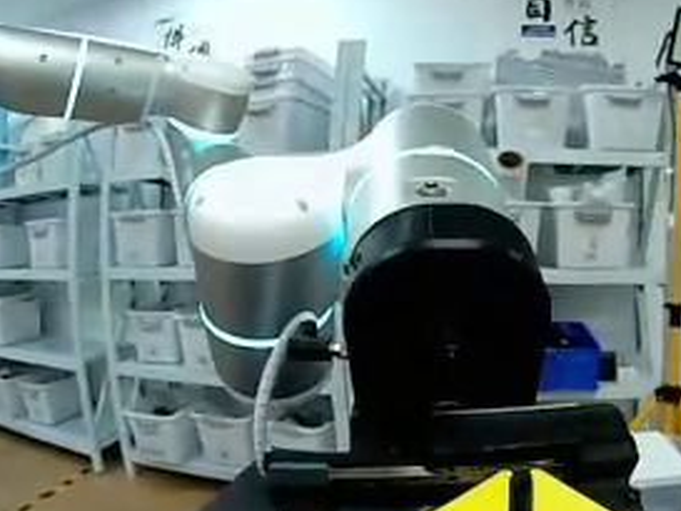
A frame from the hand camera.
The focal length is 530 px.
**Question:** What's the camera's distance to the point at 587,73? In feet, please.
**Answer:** around 6.9 feet

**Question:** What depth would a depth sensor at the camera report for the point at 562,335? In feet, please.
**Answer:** around 6.6 feet

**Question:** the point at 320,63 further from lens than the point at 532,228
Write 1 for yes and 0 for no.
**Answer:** 1

